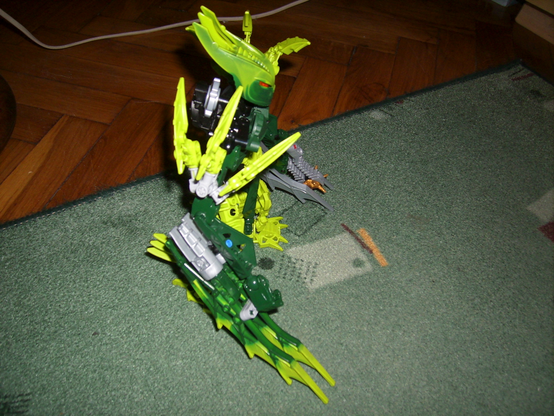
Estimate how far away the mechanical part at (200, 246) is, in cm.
34.5
